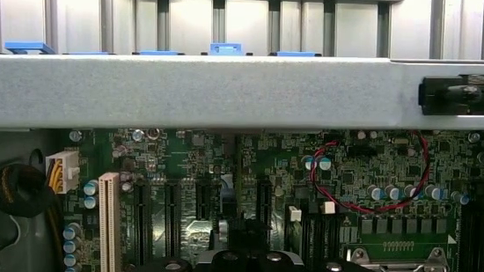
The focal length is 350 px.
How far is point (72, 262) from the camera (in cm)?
22.8
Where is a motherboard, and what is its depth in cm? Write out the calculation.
Location: (176, 180)
Endpoints: (63, 210), (460, 216)
Size in pixels = sqrt((460 - 63)**2 + (216 - 210)**2) = 397 px
Physical size ~ 27.3 cm
Distance = focal length * physical size / size in pixels = 350 * 27.3 / 397 = 24.1 cm
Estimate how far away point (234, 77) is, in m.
0.08
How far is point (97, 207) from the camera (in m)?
0.23
